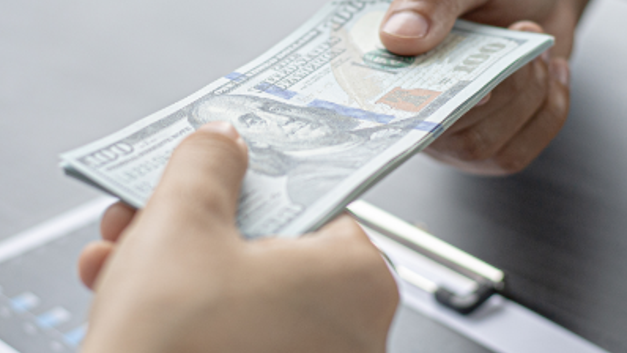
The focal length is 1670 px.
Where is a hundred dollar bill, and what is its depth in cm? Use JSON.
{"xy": [317, 114], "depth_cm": 48.6}
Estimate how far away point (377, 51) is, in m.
0.522
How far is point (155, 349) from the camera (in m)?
0.356
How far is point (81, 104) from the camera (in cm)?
63.0
